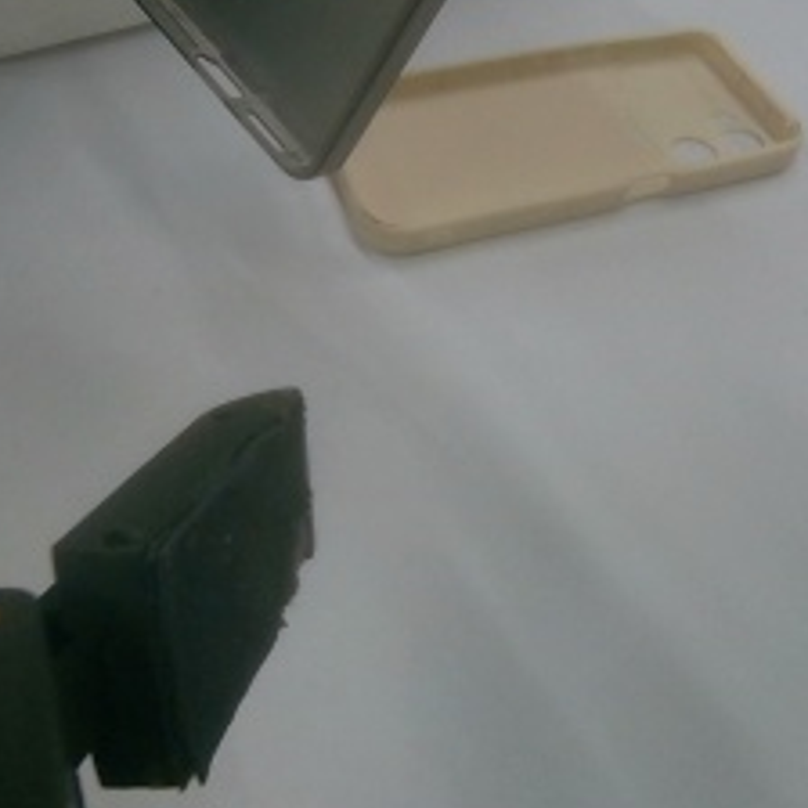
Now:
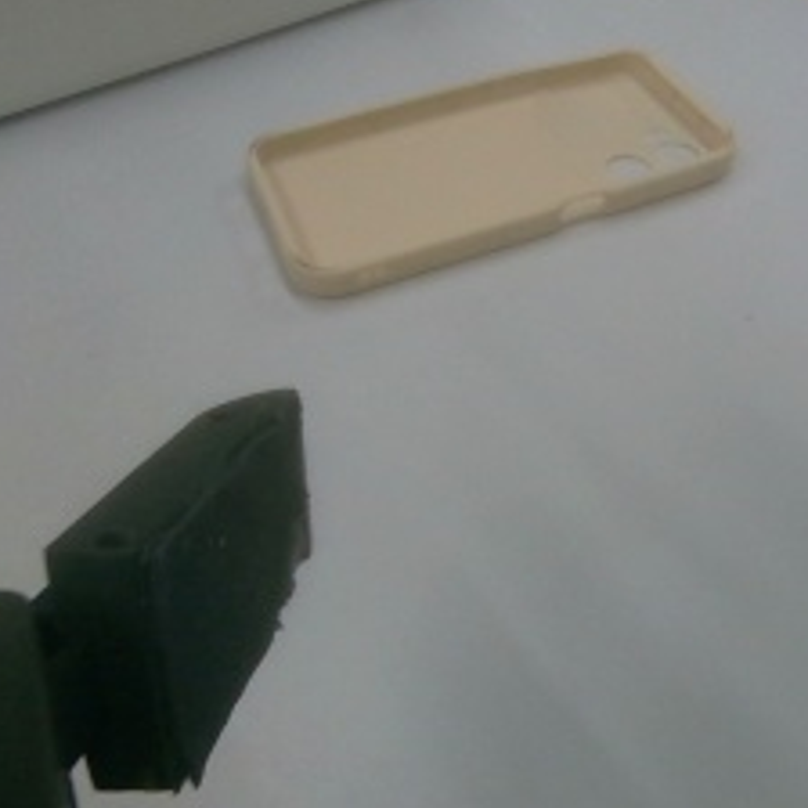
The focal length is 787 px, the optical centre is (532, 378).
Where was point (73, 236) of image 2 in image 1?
[143, 170]
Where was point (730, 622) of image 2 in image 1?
[772, 606]
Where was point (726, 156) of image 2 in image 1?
[791, 149]
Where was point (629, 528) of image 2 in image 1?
[680, 508]
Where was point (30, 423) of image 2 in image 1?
[101, 354]
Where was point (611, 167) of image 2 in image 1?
[676, 149]
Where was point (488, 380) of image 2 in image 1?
[549, 351]
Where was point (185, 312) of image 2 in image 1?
[253, 257]
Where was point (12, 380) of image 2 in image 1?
[83, 310]
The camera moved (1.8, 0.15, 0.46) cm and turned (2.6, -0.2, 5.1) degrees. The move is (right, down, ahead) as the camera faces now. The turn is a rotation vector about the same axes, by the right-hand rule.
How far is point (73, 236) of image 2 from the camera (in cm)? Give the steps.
Same point in image 1: (143, 170)
Lens distortion: small
With the camera's turn undone = (143, 170) rotated by (-2.6, 0.2, -5.1) degrees = (135, 243)
Parallax in x = 135 - 73 = 62 px
Pixels from centre = 135 - 532 = -397 px
Depth = (focal length * move right - pixels from centre * move ahead) / parallax = (787 * 1.8 - (-397) * 0.46) / 62 = (1416.6 - (-182.62)) / 62 = 1599.22 / 62 = 25.8 cm
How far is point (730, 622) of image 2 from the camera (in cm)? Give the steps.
Same point in image 1: (772, 606)
Lens distortion: small
With the camera's turn undone = (772, 606) rotated by (-2.6, 0.2, -5.1) degrees = (800, 623)
Parallax in x = 800 - 730 = 70 px
Pixels from centre = 800 - 532 = 268 px
Depth = (focal length * move right - pixels from centre * move ahead) / parallax = (787 * 1.8 - 268 * 0.46) / 70 = (1416.6 - 123.28) / 70 = 1293.32 / 70 = 18.5 cm
